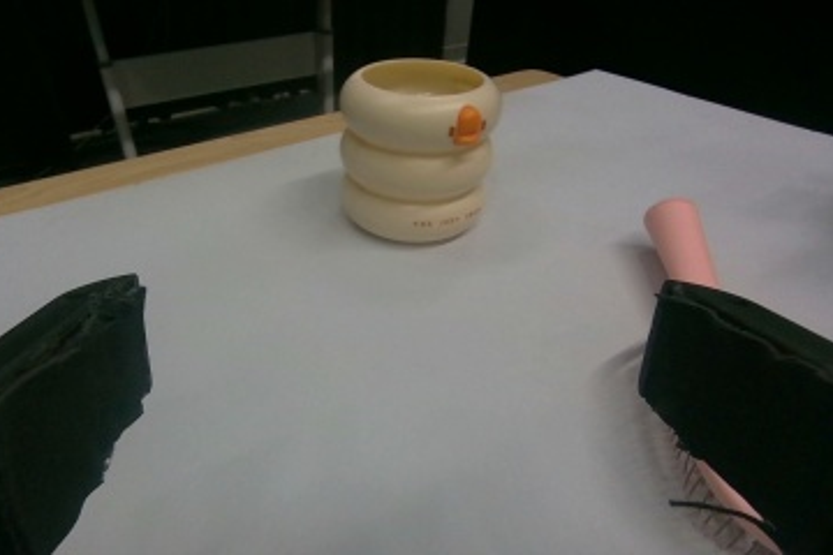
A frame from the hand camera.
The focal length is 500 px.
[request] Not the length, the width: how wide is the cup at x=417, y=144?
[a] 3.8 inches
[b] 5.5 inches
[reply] a
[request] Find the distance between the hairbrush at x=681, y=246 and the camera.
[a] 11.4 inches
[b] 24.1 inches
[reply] a
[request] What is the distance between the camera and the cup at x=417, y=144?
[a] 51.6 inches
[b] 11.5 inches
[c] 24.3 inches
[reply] b
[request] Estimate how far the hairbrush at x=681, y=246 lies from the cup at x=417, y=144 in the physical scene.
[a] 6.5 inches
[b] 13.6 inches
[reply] a
